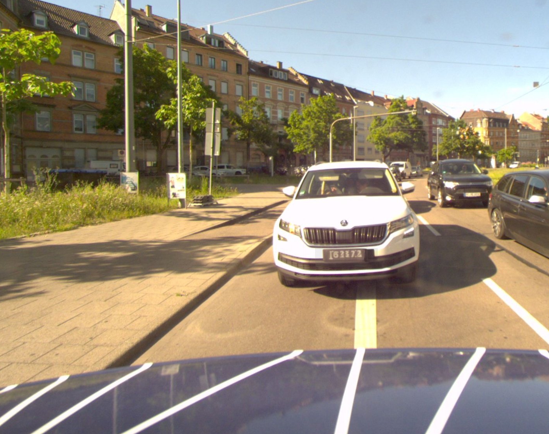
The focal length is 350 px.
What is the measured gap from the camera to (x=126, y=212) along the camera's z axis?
472 inches

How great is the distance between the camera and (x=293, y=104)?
62.3 metres

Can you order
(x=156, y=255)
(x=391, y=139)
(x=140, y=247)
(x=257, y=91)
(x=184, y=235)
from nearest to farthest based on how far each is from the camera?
1. (x=156, y=255)
2. (x=140, y=247)
3. (x=184, y=235)
4. (x=391, y=139)
5. (x=257, y=91)

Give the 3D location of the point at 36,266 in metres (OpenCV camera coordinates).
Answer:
(-3.65, 0.72, 7.05)

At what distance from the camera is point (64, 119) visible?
144 ft

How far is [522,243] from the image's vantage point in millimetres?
5165

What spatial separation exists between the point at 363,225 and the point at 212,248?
442cm

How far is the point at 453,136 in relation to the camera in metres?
69.7

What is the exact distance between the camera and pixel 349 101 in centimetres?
7125

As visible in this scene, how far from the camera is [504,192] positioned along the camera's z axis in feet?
20.1

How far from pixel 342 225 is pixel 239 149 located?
178ft

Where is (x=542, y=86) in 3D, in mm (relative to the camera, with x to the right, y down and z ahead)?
(14065, -6754, 15304)

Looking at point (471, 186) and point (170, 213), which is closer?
point (471, 186)

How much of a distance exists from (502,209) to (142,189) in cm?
1525

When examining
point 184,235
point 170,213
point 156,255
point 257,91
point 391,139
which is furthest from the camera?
point 257,91

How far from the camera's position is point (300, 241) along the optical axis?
403cm

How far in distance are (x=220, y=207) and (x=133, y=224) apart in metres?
4.27

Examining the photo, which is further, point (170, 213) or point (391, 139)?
point (391, 139)

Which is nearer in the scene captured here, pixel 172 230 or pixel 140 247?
pixel 140 247

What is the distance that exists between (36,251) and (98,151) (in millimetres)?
41938

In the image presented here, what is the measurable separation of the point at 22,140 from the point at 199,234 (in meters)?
40.3

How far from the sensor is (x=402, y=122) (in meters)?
53.1

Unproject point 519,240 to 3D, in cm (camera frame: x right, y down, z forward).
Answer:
(406, 45, 519)
